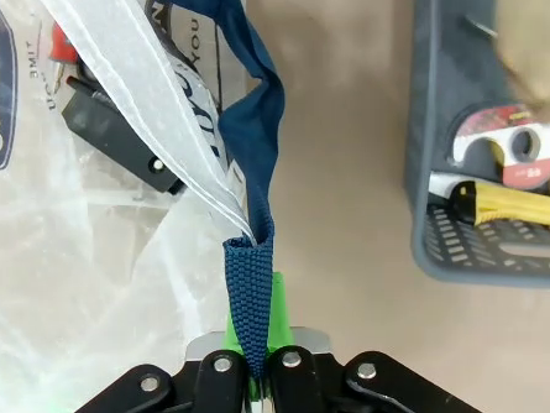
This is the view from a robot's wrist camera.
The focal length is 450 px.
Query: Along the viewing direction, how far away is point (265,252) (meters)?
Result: Around 0.107 m.
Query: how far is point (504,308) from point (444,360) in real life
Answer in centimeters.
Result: Around 7.6 cm.
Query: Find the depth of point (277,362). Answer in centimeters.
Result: Around 10.2 cm.
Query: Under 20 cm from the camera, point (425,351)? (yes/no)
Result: No.
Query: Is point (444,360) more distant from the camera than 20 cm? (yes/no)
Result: Yes.
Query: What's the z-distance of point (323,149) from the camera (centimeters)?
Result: Around 35.4 cm.
